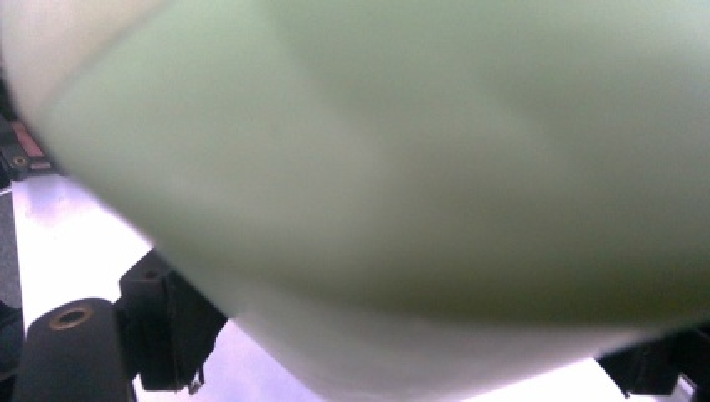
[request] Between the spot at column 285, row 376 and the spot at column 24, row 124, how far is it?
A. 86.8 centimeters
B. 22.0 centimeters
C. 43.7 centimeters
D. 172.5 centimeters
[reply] B
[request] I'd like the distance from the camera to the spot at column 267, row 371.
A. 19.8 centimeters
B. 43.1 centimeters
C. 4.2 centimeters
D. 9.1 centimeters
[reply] A
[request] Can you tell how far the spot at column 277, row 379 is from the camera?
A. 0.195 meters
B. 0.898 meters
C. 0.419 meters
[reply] A
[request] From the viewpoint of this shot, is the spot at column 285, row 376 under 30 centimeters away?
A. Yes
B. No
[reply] A
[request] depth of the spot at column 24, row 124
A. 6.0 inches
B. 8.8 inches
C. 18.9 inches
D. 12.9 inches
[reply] B
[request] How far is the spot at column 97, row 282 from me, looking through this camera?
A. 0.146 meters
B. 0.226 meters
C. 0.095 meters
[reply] B
